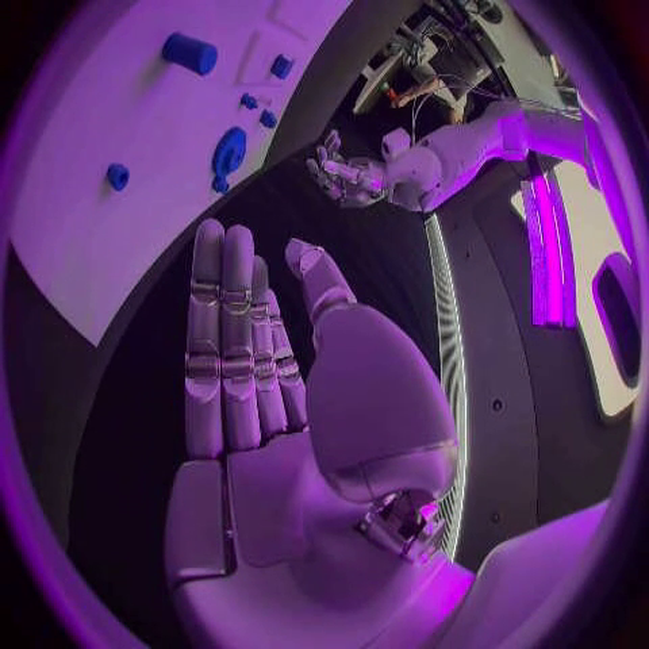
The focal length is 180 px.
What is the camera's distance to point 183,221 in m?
0.186

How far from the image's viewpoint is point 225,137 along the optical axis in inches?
6.28

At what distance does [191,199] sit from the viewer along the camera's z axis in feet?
0.581

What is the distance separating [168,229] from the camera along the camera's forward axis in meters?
0.163

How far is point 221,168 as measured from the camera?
184 millimetres

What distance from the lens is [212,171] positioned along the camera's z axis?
18.4 centimetres

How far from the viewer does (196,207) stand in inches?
7.88

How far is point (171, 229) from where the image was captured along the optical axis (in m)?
0.169

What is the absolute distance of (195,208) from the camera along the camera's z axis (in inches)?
7.80
